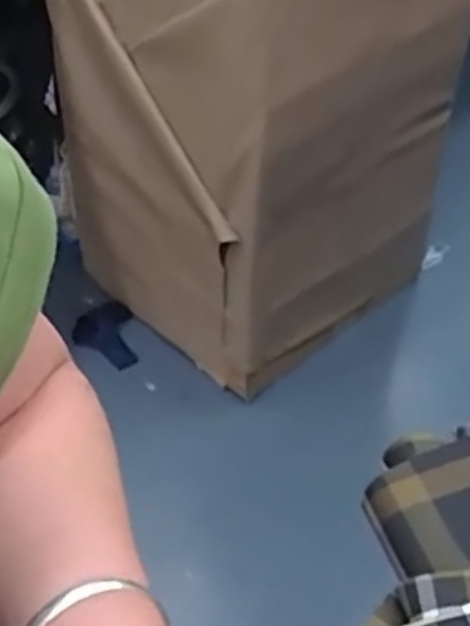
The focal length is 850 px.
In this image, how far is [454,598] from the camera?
320mm

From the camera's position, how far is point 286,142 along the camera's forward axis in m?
1.100

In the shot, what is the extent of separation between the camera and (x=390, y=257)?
4.686ft

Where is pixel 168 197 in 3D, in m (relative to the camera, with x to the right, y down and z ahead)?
(-0.094, -0.165, 1.212)

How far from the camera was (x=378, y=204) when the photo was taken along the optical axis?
1350mm

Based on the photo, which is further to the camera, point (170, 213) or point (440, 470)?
point (170, 213)

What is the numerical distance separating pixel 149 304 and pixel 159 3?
1.915ft

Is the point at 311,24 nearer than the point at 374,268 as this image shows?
Yes

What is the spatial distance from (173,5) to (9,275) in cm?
82.4

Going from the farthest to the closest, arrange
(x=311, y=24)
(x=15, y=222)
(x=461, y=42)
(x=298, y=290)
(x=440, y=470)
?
(x=298, y=290)
(x=461, y=42)
(x=311, y=24)
(x=440, y=470)
(x=15, y=222)

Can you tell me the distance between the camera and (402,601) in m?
0.333

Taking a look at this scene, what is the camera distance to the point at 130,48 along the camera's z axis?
3.626 ft

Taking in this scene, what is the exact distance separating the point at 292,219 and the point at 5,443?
993mm

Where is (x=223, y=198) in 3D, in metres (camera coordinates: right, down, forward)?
(-0.015, -0.152, 1.129)

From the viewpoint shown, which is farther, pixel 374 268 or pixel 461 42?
pixel 374 268

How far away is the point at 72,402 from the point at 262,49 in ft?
2.323

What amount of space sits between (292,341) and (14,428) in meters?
1.119

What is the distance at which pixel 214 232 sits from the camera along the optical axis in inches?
46.37

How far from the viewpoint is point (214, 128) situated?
1085 millimetres

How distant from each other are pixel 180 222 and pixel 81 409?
0.895 metres

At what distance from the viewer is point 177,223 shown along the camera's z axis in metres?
1.239

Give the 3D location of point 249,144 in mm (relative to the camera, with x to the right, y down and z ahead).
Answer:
(18, -211, 1069)

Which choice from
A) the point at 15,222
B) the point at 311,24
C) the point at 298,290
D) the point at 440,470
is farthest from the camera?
the point at 298,290
